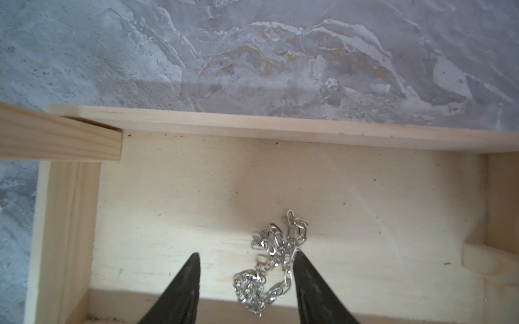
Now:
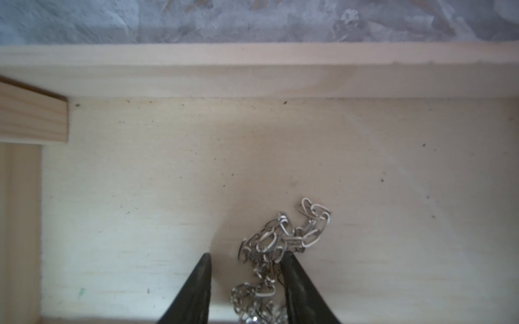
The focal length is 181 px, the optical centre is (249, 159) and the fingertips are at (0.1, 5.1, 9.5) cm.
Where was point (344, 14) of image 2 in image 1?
[327, 81]
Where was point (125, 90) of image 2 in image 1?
[165, 129]
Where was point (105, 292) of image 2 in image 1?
[138, 273]
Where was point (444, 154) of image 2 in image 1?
[390, 186]
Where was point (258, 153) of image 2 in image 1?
[256, 178]
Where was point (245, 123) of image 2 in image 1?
[247, 155]
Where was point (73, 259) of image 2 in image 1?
[117, 246]
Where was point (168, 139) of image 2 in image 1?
[192, 164]
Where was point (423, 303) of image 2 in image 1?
[372, 296]
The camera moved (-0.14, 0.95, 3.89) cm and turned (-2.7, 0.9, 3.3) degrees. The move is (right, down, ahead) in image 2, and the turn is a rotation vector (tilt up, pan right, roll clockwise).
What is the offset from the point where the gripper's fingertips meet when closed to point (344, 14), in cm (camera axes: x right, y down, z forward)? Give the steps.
Same point in image 1: (327, 81)
Lens distortion: small
Without the rotation = (327, 81) rotated by (2.7, -0.9, -3.3) degrees = (320, 67)
Shift in y = 67 − 14 = 53 px
Pixels from centre = 67 − 159 = -92 px
Depth = (focal length × move down − pixels from centre × move ahead) ÷ shift = (181 × 0.95 − (-92) × 3.89) ÷ 53 = (171.95 − (-357.88)) ÷ 53 = 529.83 ÷ 53 = 10.0 cm
Right of the camera ≈ 5.3 cm
Down from the camera ≈ -7.5 cm
From the fingertips = (right, down, depth) − fingertips = (5.3, -7.5, 10.0) − (0.1, 5.1, 9.5) = (5.2, -12.6, 0.5) cm
Between the fingers? no
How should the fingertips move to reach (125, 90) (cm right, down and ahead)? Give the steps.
Same point in image 1: (165, 129)
Lens distortion: small
Without the rotation = (165, 129) rotated by (2.7, -0.9, -3.3) degrees = (159, 125)
Shift in y = 125 − 90 = 35 px
Pixels from centre = 125 − 159 = -34 px
Depth = (focal length × move down − pixels from centre × move ahead) ÷ shift = (181 × 0.95 − (-34) × 3.89) ÷ 35 = (171.95 − (-132.26)) ÷ 35 = 304.21 ÷ 35 = 8.7 cm
Right of the camera ≈ -5.9 cm
Down from the camera ≈ -3.1 cm
From the fingertips = (right, down, depth) − fingertips = (-5.9, -3.1, 8.7) − (0.1, 5.1, 9.5) = (-6.0, -8.2, -0.8) cm
Between the fingers? no
